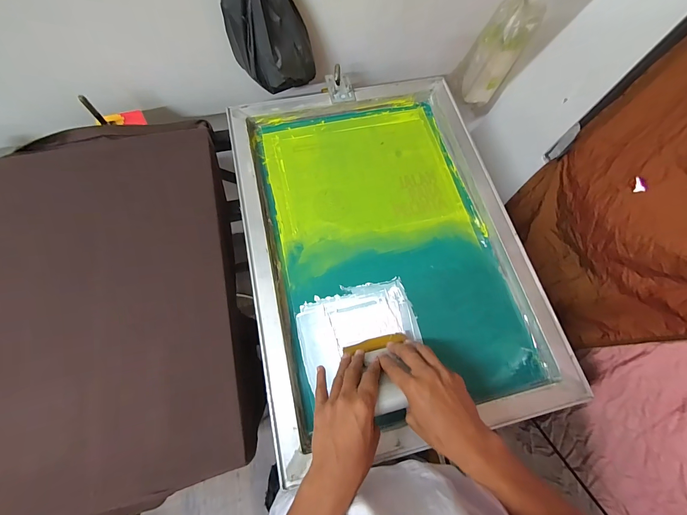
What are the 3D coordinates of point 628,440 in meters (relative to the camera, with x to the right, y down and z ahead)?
(0.495, 0.317, 0.549)

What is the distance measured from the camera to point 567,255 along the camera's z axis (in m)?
0.723

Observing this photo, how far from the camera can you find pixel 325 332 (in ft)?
1.672

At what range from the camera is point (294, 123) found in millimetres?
666

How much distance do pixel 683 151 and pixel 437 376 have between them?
0.492 meters

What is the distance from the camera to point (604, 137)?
596mm

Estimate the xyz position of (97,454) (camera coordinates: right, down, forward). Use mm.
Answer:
(-344, 275, 443)

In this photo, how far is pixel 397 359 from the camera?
0.414 metres

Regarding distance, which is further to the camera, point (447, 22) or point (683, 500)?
point (447, 22)

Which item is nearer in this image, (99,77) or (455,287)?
(455,287)

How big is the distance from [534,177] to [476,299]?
1.465ft

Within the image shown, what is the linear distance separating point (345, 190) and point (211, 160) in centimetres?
27.3

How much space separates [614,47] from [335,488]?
818 millimetres

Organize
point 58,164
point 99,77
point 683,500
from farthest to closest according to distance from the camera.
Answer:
point 99,77
point 58,164
point 683,500

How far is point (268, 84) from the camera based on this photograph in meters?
0.635

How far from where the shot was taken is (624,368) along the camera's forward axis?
1.817ft

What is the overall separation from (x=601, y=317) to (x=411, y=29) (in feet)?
2.369

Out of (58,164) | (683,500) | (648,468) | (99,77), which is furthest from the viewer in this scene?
(99,77)

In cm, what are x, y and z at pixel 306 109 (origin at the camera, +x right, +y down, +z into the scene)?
(-7.6, -30.2, 64.7)

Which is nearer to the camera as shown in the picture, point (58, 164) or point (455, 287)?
point (455, 287)

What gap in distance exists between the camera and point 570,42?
643 mm

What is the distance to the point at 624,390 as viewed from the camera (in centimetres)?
55.3

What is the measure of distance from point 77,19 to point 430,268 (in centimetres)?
83.3
